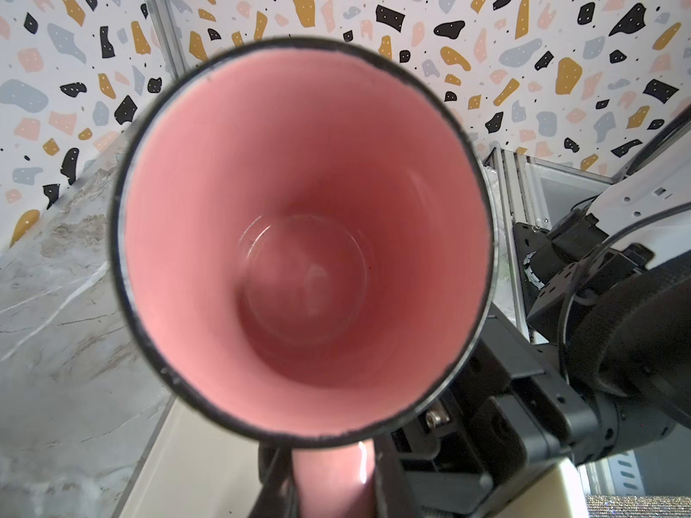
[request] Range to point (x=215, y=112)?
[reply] It's about 0.068 m away.
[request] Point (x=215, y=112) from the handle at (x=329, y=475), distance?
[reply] Close to 0.081 m.
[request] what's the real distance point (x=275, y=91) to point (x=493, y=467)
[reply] The distance is about 0.127 m.
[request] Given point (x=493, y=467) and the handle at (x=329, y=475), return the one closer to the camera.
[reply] The handle at (x=329, y=475) is the nearer one.
